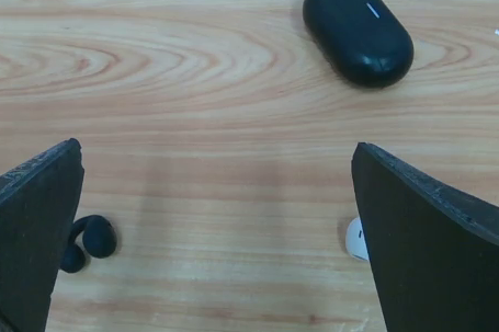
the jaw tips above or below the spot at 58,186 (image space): Above.
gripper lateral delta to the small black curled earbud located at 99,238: Left: 0.05 m.
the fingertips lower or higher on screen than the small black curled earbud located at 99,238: Higher.
